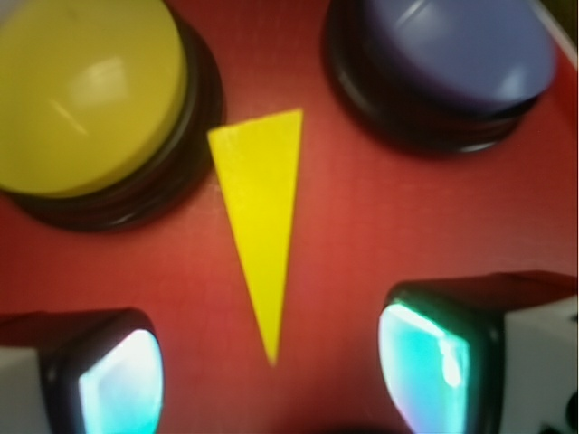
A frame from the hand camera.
Distance of the yellow button seen at (85, 95) from the lens? -> 7.3 cm.
What's the distance to the wedge seen at (261, 218) from the camera position? -> 7.9 cm.
What depth does the camera see the point at (450, 126) at? -> 9.6 cm.
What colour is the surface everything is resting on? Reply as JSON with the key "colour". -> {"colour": "red"}
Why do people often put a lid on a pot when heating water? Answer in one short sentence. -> A lid keeps the heat in, so the water boils sooner.
Depth reading at the purple button seen at (462, 54)? -> 8.3 cm.
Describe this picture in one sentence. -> A yellow triangular piece lies on a red surface near a yellow button and a purple button with black bases, with two gripper fingers with shiny teal tips at the lower edge.
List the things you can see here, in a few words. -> Yellow triangular piece, two round buttons, gripper fingers
